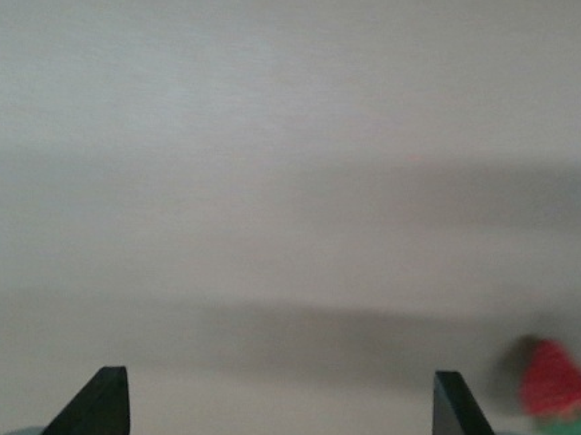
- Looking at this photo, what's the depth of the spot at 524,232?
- around 22.2 cm
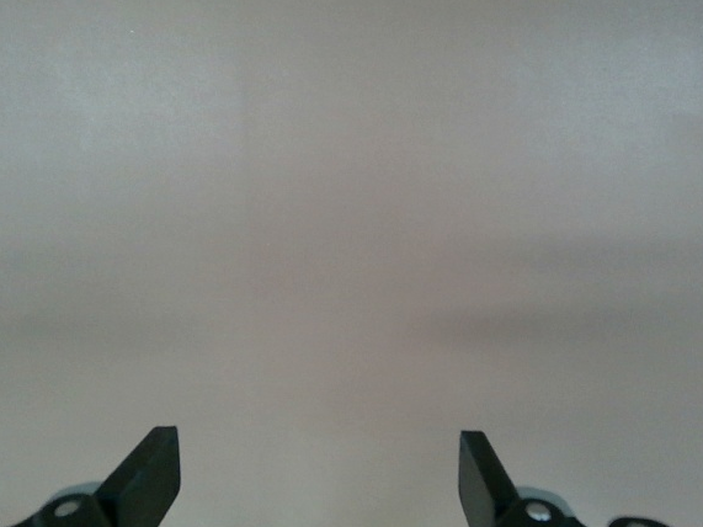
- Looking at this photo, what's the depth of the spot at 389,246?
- around 54.8 cm
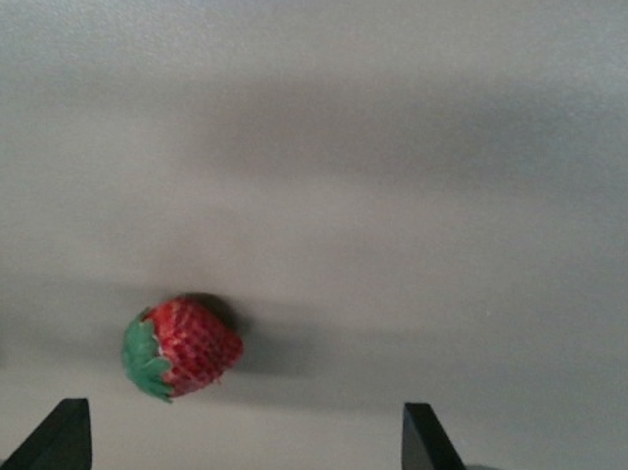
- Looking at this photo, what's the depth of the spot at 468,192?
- around 17.6 cm
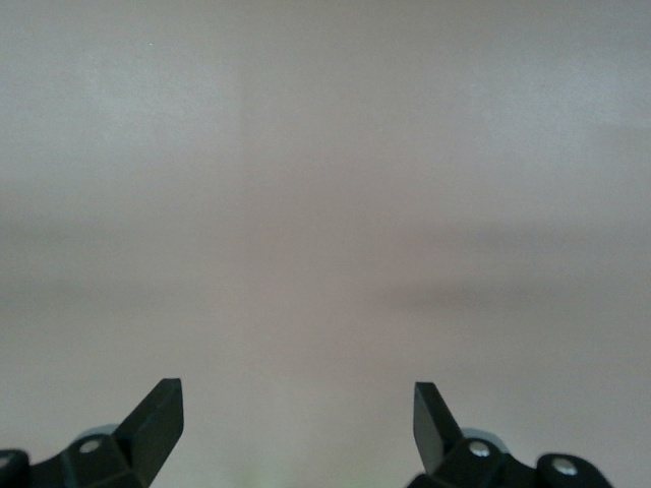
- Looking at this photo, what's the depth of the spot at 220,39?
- around 48.5 cm
